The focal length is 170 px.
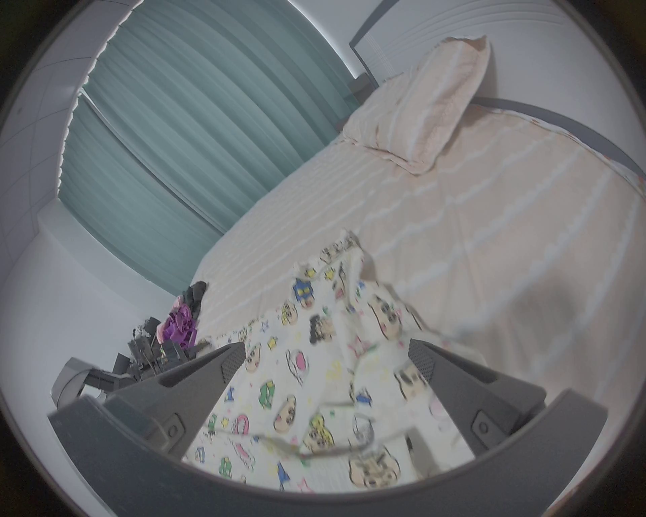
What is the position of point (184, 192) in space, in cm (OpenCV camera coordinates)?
(-126.5, -61.0, 127.1)

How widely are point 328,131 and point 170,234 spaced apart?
1871 mm

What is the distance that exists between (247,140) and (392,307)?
1516 mm

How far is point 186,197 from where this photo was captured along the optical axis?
130.4cm

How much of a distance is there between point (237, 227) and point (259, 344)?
1.044 meters

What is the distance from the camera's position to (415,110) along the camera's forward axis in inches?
11.51

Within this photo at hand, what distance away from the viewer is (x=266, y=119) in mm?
1058

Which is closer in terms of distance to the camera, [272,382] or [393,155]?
[272,382]

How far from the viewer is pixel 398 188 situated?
317 mm

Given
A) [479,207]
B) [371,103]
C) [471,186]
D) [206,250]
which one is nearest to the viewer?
[479,207]

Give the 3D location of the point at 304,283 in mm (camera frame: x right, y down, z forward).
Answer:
(-32, 44, 309)

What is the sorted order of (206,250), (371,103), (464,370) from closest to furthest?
(464,370), (371,103), (206,250)

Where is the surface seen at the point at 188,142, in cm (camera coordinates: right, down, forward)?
(-108.4, -94.1, 101.8)

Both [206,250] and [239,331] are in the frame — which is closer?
[239,331]

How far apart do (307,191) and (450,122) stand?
1.679 feet

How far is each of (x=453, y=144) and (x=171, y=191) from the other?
1.978 meters

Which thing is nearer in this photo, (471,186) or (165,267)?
(471,186)

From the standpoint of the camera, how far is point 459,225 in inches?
7.83

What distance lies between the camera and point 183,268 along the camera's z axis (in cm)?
178.8

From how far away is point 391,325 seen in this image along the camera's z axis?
0.177 meters

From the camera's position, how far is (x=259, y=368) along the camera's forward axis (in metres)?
0.266

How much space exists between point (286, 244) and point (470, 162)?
1.541ft

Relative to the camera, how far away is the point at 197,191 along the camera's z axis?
51.17 inches
